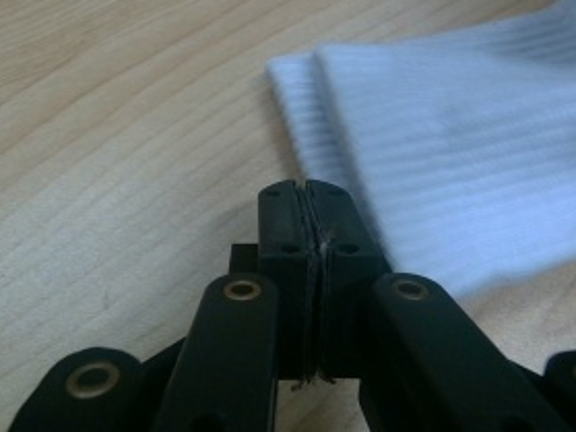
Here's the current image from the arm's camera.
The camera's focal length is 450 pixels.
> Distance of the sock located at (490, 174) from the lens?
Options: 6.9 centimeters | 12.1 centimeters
12.1 centimeters
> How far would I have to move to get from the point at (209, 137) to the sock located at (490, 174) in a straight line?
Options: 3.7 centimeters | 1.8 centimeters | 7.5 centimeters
7.5 centimeters
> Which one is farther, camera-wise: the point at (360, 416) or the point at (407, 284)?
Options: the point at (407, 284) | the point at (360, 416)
the point at (360, 416)
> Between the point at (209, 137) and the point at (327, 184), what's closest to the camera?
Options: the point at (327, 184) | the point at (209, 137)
the point at (327, 184)
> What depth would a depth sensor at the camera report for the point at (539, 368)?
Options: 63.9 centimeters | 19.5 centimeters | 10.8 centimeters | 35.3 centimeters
10.8 centimeters
